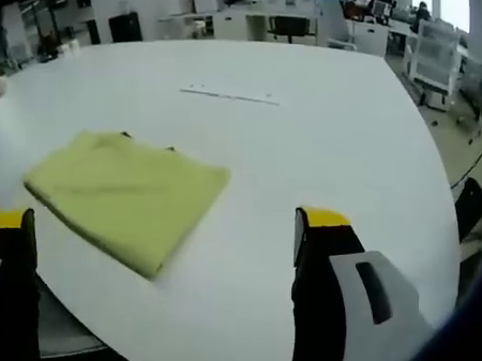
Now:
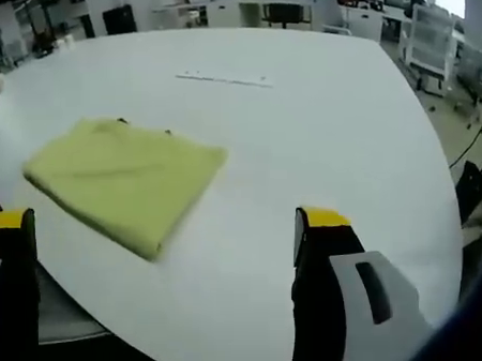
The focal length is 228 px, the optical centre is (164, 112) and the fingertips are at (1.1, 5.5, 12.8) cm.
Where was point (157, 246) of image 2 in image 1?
[158, 266]
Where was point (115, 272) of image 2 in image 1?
[114, 289]
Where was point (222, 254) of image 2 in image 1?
[223, 275]
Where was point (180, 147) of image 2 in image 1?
[183, 165]
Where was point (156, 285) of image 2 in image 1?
[156, 303]
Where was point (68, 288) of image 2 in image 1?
[67, 304]
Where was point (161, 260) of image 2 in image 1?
[161, 280]
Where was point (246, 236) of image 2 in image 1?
[248, 257]
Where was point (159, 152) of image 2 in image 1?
[161, 170]
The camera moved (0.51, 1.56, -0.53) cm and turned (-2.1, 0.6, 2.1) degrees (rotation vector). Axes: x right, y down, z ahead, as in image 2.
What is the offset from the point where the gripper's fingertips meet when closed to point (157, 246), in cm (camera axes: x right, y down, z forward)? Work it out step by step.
In image 1: (158, 266)
Lens distortion: too large to triangulate
Estimated depth ≈ 24.1 cm
Right of the camera ≈ -0.8 cm
Down from the camera ≈ 16.3 cm
Offset = (right, down, depth) − fingertips = (-0.8, 16.3, 24.1) − (1.1, 5.5, 12.8) = (-1.9, 10.8, 11.3) cm
Would the fingertips close on that exact spot? no
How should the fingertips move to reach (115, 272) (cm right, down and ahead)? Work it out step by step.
In image 1: (114, 289)
Lens distortion: too large to triangulate
Estimated depth ≈ 22.0 cm
Right of the camera ≈ -5.9 cm
Down from the camera ≈ 19.4 cm
Offset = (right, down, depth) − fingertips = (-5.9, 19.4, 22.0) − (1.1, 5.5, 12.8) = (-7.0, 13.9, 9.2) cm
Would the fingertips close on that exact spot? no
